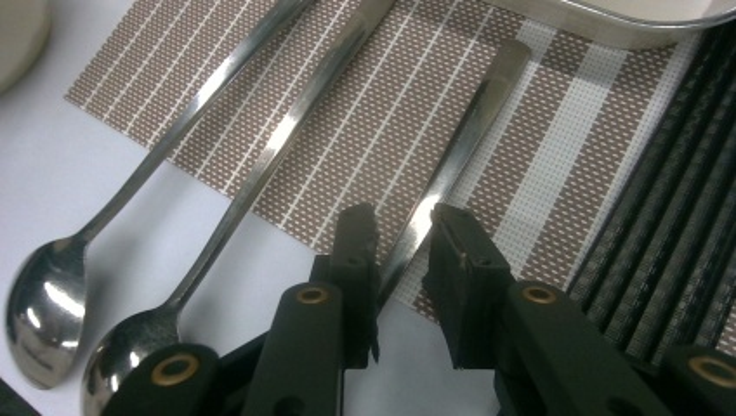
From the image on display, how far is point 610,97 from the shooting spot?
0.116 meters

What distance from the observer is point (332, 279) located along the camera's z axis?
2.94 inches

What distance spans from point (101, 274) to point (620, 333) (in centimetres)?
16.1

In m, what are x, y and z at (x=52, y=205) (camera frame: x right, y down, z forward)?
(-0.119, -0.002, 0.141)

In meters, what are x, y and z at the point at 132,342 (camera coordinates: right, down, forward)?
(-0.065, 0.037, 0.103)

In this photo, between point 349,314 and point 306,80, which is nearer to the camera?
point 349,314

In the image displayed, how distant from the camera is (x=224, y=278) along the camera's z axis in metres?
0.122

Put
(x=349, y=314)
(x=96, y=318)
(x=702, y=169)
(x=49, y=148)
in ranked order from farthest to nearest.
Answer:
(x=49, y=148) > (x=96, y=318) > (x=702, y=169) > (x=349, y=314)

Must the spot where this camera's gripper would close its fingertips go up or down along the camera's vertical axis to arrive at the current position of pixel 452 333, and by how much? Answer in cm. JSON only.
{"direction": "down", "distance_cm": 1.8}

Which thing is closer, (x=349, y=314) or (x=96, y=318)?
(x=349, y=314)

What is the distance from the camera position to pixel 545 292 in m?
0.069

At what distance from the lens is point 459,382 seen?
0.103 meters

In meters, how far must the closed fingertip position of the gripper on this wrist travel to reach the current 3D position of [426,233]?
0.009

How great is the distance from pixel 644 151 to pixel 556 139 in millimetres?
24

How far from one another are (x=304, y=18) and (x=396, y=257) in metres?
0.098

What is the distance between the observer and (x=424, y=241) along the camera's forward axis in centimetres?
11.5

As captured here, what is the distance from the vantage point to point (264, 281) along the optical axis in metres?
0.119

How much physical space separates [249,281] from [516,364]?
0.276 feet

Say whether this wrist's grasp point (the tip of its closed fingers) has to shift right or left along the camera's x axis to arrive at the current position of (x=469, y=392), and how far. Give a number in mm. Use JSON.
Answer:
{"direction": "right", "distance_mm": 19}

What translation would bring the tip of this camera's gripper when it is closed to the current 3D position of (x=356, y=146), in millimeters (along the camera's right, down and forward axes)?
(-12, -29, 14)

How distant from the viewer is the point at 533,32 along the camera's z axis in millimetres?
126

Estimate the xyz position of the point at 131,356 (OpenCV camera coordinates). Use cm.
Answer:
(-6.5, 4.0, 10.2)

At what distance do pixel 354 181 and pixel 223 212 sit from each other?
0.046 m

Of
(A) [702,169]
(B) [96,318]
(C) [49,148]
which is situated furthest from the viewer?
(C) [49,148]

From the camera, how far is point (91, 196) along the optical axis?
13.9cm

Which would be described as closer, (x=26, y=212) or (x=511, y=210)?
(x=511, y=210)

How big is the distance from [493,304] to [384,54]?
9.7 centimetres
